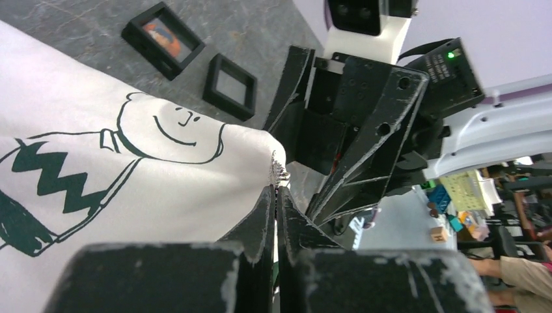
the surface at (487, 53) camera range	56.7 cm
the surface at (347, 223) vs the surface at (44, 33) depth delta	23.4 cm
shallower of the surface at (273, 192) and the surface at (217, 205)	The surface at (273, 192)
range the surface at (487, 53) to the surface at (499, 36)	3.5 cm
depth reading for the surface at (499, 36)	54.2 cm
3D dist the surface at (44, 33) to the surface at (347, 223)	46.0 cm
